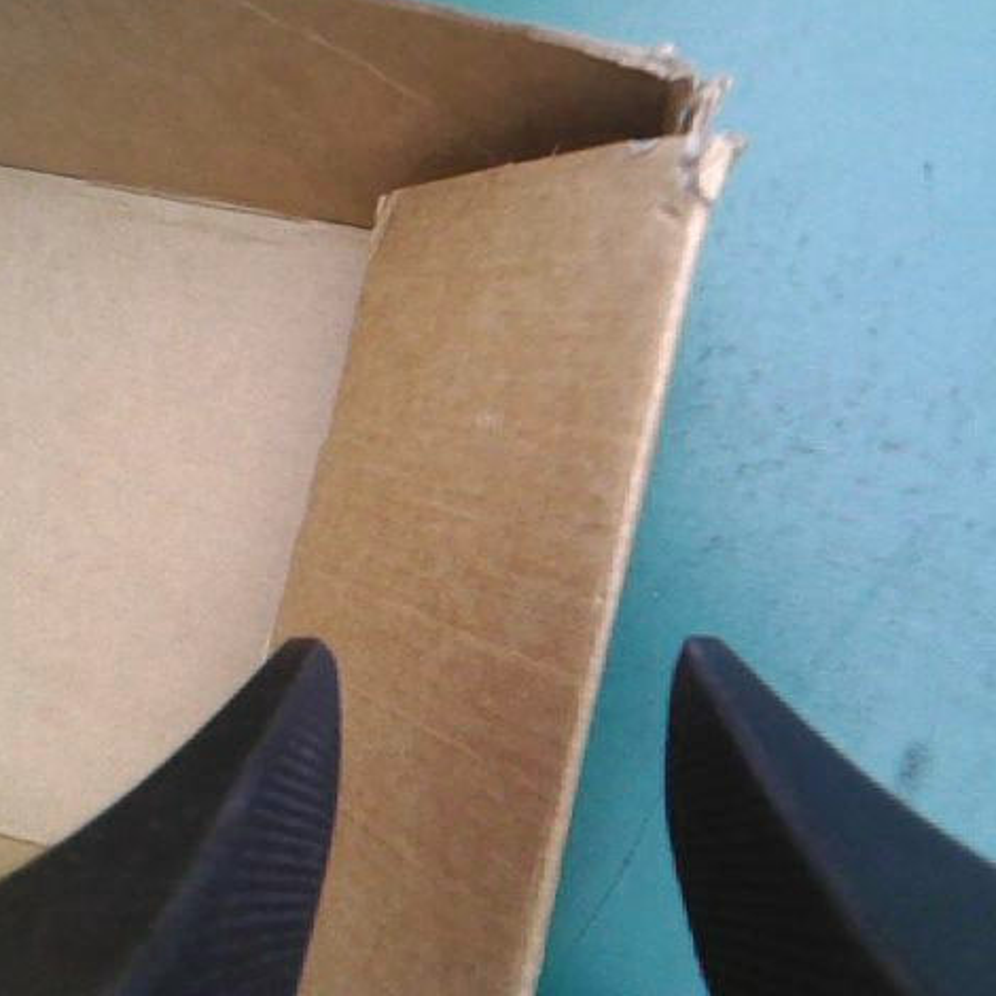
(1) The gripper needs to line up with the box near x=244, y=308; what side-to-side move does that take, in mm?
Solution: Laterally, the box lies away from the gripper tips by 67 mm to the left.
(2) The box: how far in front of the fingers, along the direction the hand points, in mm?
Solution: Along the tool axis, the box sits beyond the tool tip by 174 mm.
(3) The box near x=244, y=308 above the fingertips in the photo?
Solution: Yes.
